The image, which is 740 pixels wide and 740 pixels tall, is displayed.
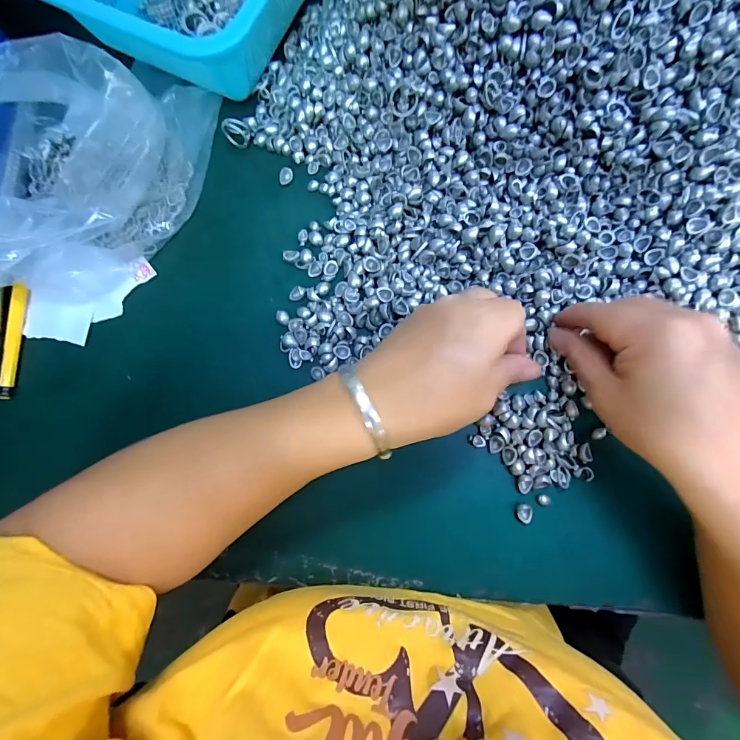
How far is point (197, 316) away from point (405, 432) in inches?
7.57

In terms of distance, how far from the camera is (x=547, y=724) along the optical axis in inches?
6.71

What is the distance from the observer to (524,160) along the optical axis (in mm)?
271

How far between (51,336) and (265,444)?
0.718 ft

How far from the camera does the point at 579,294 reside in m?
0.27

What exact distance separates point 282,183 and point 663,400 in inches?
11.27

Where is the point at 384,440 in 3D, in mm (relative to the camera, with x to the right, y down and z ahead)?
(7, 35, 189)

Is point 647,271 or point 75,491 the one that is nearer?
point 75,491

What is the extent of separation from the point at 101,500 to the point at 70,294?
0.19 meters

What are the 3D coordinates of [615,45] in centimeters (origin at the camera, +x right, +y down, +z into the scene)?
(15.8, -20.9, 24.7)

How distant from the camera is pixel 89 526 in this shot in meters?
0.18

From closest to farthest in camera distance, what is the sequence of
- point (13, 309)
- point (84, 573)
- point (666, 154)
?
point (84, 573)
point (666, 154)
point (13, 309)

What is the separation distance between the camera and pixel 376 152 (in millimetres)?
292

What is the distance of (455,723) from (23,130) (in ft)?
1.55

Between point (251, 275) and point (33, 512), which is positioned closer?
point (33, 512)

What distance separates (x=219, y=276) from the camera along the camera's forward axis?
29.2 cm

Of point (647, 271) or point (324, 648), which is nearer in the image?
point (324, 648)

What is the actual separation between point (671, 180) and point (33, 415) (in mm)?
479

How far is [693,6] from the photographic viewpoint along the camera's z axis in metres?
0.24

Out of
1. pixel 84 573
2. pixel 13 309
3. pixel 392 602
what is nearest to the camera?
pixel 84 573

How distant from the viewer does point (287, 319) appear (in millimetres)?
282

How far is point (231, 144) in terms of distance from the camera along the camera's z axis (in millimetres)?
306

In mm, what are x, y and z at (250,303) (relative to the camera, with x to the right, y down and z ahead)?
(-90, -50, 289)
